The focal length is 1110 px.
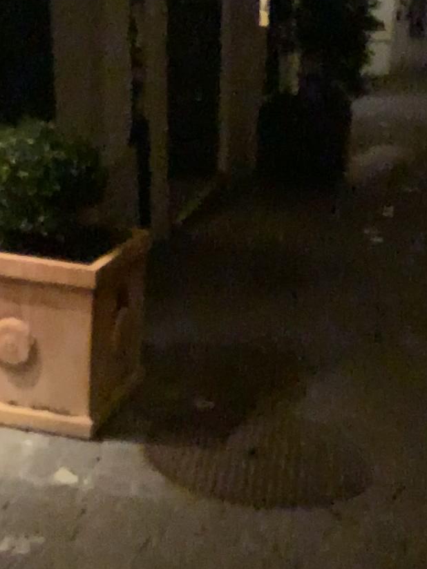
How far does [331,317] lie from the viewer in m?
4.85

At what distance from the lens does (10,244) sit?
3.39 m

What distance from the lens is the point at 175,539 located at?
284 centimetres

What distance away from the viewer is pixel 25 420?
3.43 m

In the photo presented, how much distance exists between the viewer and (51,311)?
3.39 meters

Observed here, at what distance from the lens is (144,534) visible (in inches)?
112

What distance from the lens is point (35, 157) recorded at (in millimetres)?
3423

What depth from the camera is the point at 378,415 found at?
3.77 meters

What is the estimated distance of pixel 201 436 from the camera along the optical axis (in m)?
3.51
